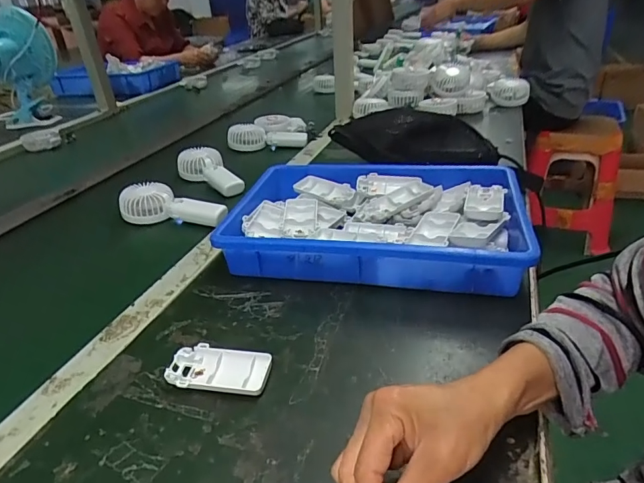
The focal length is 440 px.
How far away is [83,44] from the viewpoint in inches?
55.23

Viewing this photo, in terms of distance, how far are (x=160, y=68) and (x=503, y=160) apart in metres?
1.716

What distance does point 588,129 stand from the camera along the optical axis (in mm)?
1984

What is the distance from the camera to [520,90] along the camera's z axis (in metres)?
1.134

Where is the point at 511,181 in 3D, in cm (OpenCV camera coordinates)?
(25.9, -8.2, 60.9)

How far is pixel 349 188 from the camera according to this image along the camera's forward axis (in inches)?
26.74

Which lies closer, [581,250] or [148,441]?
[148,441]

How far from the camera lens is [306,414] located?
1.237ft

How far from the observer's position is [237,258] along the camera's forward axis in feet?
1.798

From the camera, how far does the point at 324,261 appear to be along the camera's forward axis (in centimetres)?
51.3

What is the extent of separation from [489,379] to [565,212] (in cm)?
179.6

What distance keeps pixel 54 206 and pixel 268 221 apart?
0.503 metres

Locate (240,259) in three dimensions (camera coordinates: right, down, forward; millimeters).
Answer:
(-102, 22, 547)

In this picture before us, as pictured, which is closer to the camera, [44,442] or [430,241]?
[44,442]

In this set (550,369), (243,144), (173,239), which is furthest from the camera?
(243,144)

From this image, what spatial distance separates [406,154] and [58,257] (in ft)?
2.193

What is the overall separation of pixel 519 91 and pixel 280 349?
100.6 centimetres

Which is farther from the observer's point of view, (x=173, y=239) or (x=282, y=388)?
(x=173, y=239)

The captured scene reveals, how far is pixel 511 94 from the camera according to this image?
1131mm

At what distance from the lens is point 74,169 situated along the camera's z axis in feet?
4.415

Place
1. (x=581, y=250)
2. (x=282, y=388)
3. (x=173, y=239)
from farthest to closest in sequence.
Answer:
(x=581, y=250)
(x=173, y=239)
(x=282, y=388)

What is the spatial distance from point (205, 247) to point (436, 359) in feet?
1.188

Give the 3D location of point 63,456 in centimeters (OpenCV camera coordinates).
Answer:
(-21.1, 17.5, 35.4)
